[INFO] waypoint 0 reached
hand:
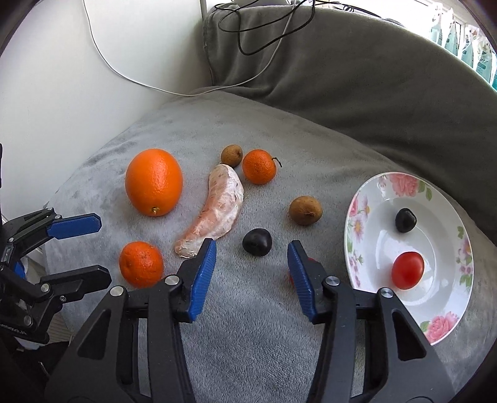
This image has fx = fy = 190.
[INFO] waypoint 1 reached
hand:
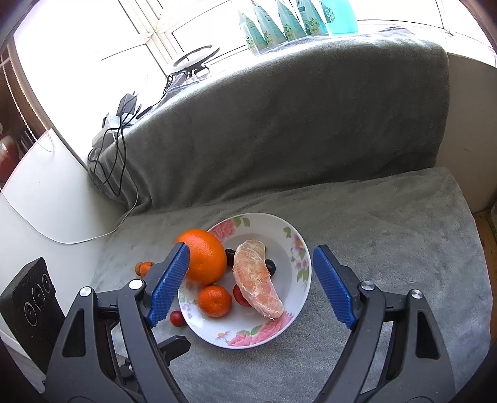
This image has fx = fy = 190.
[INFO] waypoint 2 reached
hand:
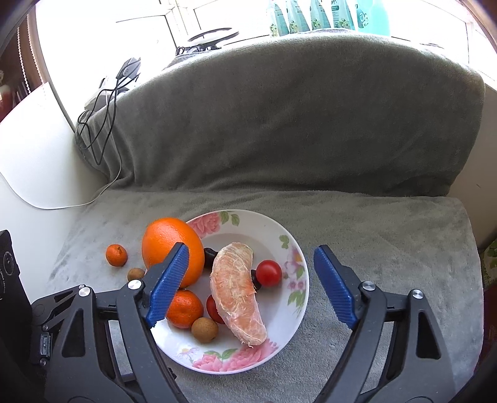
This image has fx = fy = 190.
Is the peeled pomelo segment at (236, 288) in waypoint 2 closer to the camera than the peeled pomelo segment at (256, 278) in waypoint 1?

yep

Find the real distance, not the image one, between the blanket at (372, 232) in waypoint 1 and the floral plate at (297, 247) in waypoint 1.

roughly 9.8 centimeters

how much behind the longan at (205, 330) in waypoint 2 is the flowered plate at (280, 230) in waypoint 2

roughly 5.5 centimeters

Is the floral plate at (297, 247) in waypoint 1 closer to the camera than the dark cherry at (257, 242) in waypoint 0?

nope

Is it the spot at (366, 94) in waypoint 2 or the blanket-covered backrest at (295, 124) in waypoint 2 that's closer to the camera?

the spot at (366, 94) in waypoint 2

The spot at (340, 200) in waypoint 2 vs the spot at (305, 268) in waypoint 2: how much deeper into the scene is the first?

roughly 7.6 centimeters

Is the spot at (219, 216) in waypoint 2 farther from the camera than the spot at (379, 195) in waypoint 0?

yep

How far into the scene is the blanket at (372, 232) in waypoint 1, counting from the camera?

roughly 19.7 centimeters

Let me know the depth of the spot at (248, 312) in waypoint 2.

roughly 13.2 centimeters

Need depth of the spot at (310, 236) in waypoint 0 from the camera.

roughly 16.2 centimeters

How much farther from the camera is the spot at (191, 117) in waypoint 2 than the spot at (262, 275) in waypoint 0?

9.6 centimeters

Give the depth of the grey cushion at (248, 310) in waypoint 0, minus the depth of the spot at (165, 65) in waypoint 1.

-66.5 centimeters

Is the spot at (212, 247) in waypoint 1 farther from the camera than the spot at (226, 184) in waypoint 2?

nope

